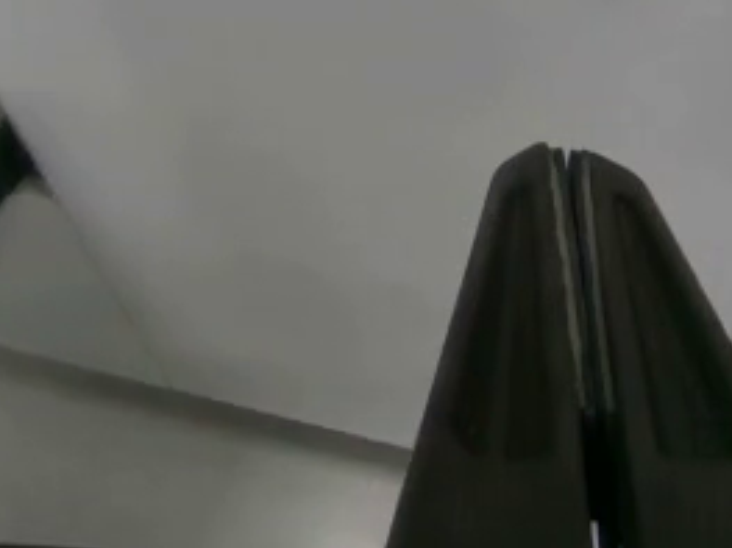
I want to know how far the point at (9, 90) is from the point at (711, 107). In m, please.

0.310

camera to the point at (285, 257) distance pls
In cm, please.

44.6

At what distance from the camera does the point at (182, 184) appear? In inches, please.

16.9

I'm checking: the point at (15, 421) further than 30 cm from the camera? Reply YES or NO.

YES

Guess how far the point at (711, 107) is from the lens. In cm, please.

26.6

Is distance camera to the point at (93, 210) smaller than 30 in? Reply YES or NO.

YES

